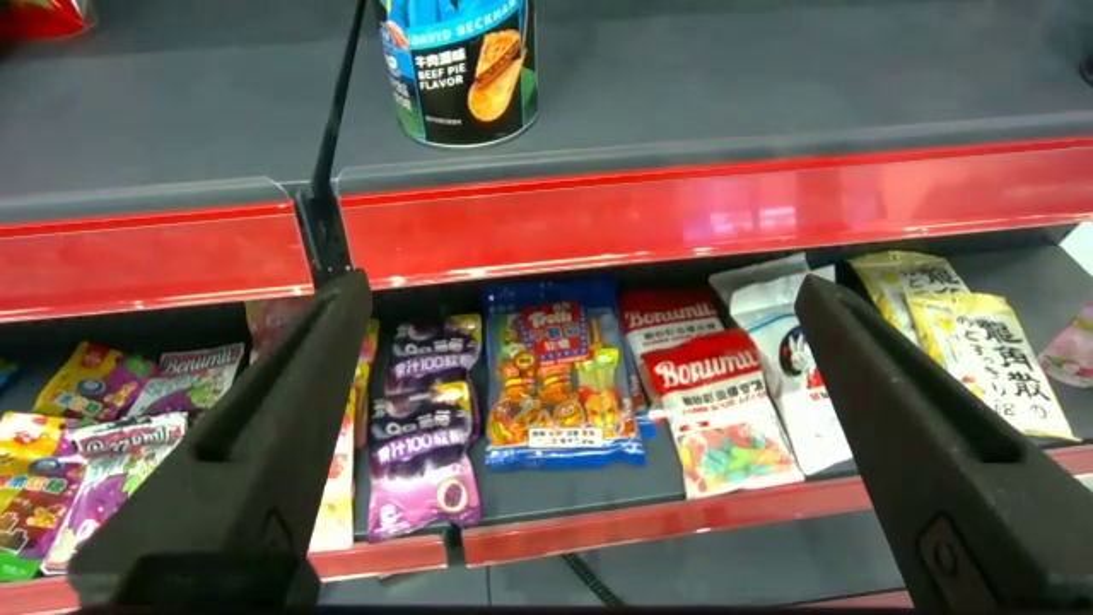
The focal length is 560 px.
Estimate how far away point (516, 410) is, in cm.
58.3
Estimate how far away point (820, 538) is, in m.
0.928
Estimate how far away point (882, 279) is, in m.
0.716
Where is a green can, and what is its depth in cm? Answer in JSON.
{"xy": [456, 69], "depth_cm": 21.4}
